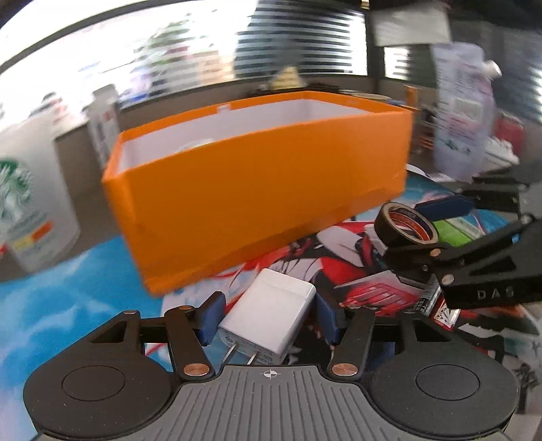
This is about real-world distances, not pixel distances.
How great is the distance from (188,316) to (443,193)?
0.330m

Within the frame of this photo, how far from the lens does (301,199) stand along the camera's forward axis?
0.200 metres

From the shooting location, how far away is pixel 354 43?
1.720 ft

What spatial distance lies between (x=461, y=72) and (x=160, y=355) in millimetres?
481

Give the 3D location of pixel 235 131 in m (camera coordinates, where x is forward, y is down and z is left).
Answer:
(0.337, -0.146, 0.052)

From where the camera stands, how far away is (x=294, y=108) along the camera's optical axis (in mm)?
361

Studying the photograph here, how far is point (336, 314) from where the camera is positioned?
101 millimetres

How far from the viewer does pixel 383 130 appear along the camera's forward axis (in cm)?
20.5

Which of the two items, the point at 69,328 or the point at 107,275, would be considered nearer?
the point at 69,328

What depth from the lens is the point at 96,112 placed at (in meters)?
0.321

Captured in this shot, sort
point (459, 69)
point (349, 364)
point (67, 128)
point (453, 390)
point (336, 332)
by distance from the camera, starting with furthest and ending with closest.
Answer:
1. point (67, 128)
2. point (459, 69)
3. point (336, 332)
4. point (349, 364)
5. point (453, 390)

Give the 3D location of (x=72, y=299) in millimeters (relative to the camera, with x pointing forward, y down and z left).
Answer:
(182, 63, 192)

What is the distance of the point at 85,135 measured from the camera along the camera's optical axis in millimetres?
360

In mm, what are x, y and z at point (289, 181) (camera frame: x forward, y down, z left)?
(185, -39, -13)

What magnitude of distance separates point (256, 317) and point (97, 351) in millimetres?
85

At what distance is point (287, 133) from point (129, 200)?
0.369ft

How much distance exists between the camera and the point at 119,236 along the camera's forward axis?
0.856ft

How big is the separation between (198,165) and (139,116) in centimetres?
38.2

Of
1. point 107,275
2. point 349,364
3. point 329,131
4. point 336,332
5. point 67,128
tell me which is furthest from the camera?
point 67,128

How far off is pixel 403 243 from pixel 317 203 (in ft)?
0.262

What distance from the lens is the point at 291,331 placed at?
0.399 feet

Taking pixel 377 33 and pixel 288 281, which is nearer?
pixel 288 281

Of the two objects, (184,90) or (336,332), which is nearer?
(336,332)
